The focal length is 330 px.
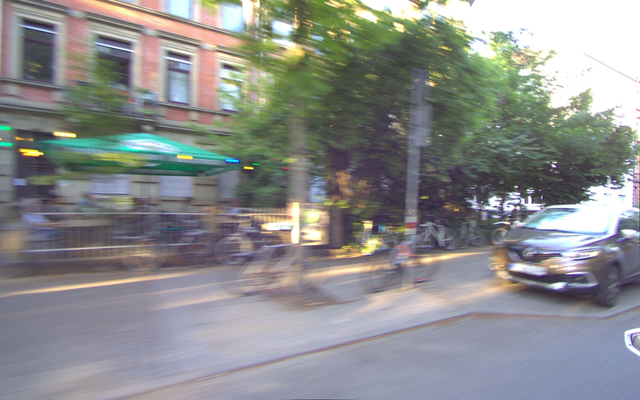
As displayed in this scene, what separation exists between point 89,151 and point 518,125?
40.8 feet

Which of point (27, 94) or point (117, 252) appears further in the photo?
point (27, 94)

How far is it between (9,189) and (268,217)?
9400 millimetres

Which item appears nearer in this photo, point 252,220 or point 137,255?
point 137,255

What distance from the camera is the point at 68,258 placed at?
235 inches

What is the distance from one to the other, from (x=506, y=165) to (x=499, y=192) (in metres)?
2.06

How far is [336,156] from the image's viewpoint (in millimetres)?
8849

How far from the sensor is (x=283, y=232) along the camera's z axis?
315 inches

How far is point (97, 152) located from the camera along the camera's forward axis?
20.7 feet

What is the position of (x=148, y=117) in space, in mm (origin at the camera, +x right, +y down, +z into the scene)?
(-6265, -2937, 11787)

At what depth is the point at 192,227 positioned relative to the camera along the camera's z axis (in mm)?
8337

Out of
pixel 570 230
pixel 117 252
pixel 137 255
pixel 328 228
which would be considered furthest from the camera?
pixel 328 228

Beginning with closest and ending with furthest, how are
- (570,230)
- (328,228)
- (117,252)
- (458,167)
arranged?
1. (570,230)
2. (117,252)
3. (328,228)
4. (458,167)

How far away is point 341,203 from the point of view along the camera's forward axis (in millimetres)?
8909

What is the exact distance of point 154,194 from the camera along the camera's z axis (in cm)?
1274

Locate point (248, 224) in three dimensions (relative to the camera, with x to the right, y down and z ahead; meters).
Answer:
(-2.17, 0.63, 9.61)

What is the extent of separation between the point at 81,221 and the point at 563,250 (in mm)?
9085

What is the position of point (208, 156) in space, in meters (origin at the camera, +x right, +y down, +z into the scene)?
(-2.92, -1.12, 8.39)

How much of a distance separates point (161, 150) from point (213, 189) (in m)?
6.25

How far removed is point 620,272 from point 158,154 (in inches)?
370

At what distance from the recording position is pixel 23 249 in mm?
5702

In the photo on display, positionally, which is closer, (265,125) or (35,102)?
(265,125)

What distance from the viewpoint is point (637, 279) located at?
6.97m
